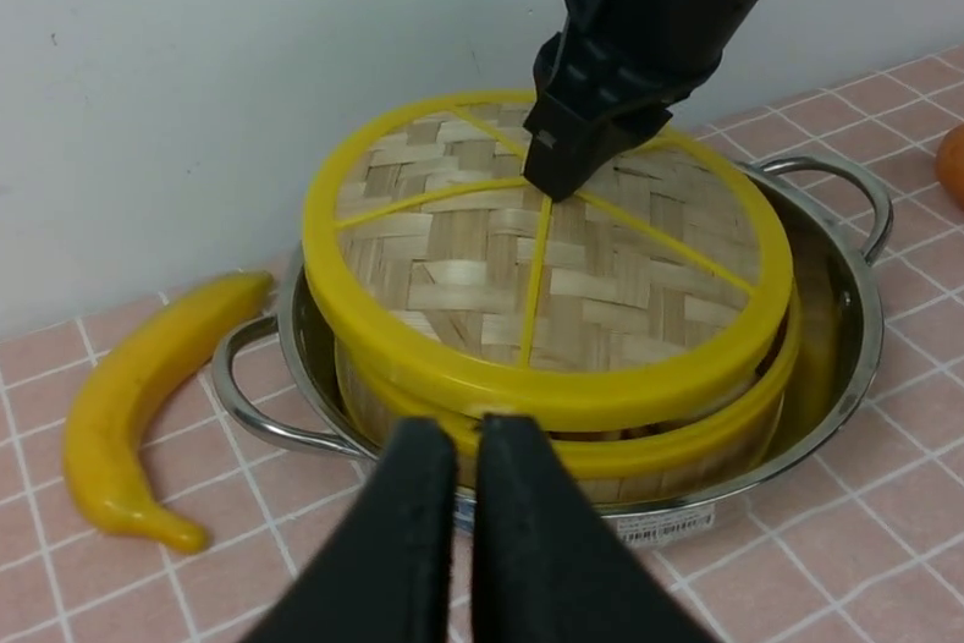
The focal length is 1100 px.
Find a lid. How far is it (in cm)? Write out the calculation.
Position in the image: (606, 330)
Opposite edges: (305, 203), (778, 328)
Span in pixels = sqrt((778 - 305)^2 + (328 - 203)^2) = 489 px
Actual span: about 20.8 cm
Distance from the camera = focal length * actual span / span in pixels = 1100 * 20.8 / 489 = 46.8 cm
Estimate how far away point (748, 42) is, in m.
0.715
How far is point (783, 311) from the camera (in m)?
0.456
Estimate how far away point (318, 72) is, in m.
0.606
